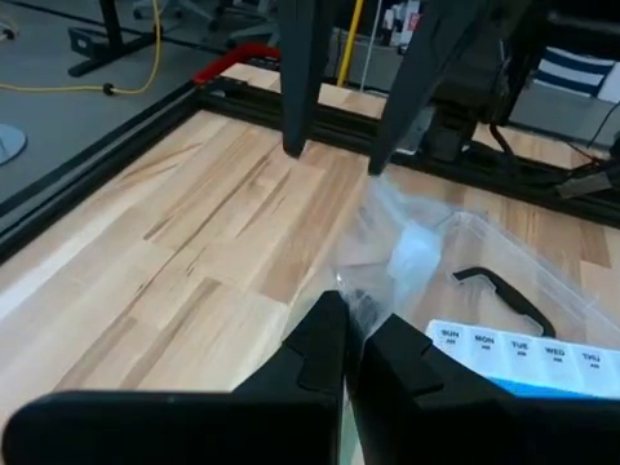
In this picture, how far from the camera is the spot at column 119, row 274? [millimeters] 399 millimeters
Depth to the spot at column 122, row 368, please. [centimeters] 33.1 centimeters
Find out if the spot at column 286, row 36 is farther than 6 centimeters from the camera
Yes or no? yes
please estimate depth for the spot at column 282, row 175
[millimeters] 537 millimeters
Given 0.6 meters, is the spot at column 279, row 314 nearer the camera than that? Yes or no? yes
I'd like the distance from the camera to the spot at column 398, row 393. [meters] 0.060 meters
